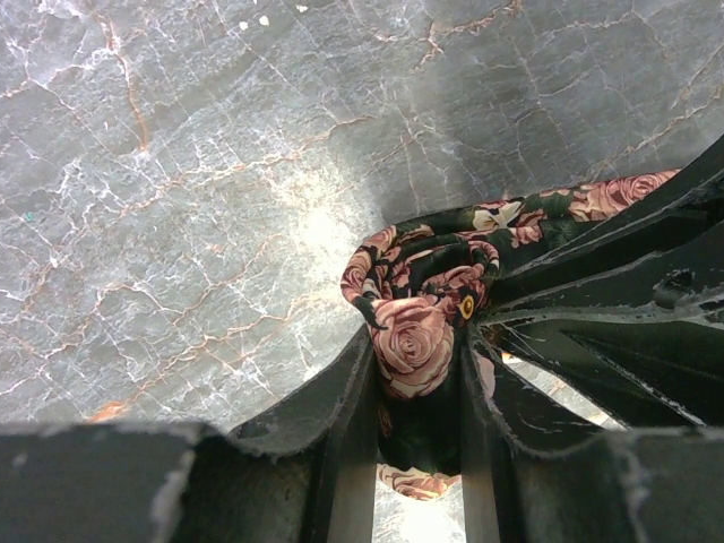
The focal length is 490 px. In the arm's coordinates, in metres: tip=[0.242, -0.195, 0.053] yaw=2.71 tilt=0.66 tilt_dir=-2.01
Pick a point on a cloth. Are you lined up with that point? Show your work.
Cloth: pixel (425, 268)
Spot straight below the gripper: (418, 334)
Gap right in the picture ~ 0.003 m
Gap up in the picture ~ 0.016 m
Picture right, in the arm's axes = (cos(yaw), sin(yaw)) = (cos(2.71), sin(2.71)) = (-0.908, 0.418)
Picture up, in the arm's axes = (-sin(yaw), cos(yaw)) = (-0.418, -0.908)
Move = gap right * picture right + gap up * picture up = 0.003 * (-0.908, 0.418) + 0.016 * (-0.418, -0.908) = (-0.009, -0.013) m
New position = tip + move = (0.242, -0.195) + (-0.009, -0.013) = (0.233, -0.208) m
Distance to move = sqrt((-0.009)**2 + (-0.013)**2) = 0.016 m
Lined up (within 0.02 m)? 0.016 < 0.02, so yes
